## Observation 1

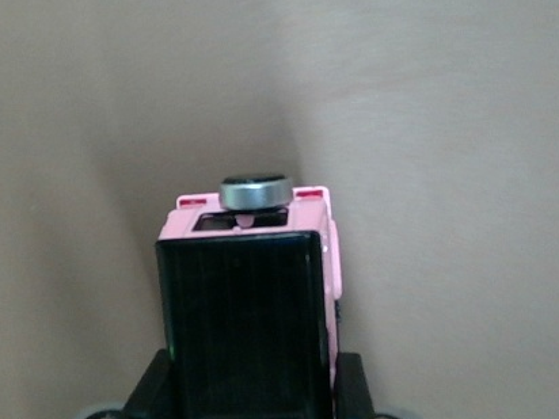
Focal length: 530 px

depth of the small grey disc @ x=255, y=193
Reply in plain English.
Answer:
Estimated at 14.4 centimeters.
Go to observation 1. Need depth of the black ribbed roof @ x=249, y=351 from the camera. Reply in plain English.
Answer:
Around 13.7 centimeters.
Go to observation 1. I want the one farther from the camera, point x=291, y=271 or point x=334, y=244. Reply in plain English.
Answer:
That would be point x=334, y=244.
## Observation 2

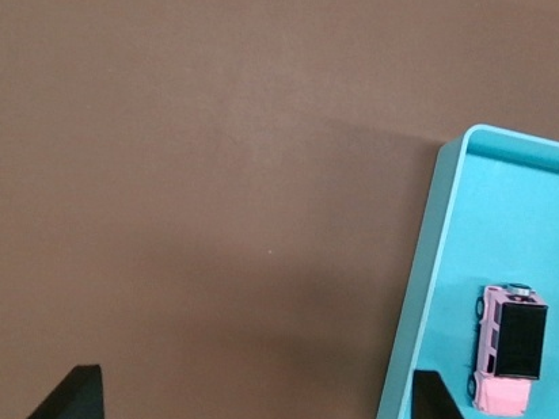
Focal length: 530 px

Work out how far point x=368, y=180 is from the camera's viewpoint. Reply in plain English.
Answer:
The depth is 51.9 centimeters.
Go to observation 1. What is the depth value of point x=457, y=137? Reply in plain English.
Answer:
I'd estimate 19.8 centimeters.
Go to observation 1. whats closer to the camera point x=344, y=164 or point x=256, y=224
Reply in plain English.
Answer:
I'd say point x=256, y=224.
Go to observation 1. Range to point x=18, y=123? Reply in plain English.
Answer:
19.8 centimeters, roughly.
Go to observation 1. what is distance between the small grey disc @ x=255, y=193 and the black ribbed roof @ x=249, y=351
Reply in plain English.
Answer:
Somewhere around 4.2 centimeters.
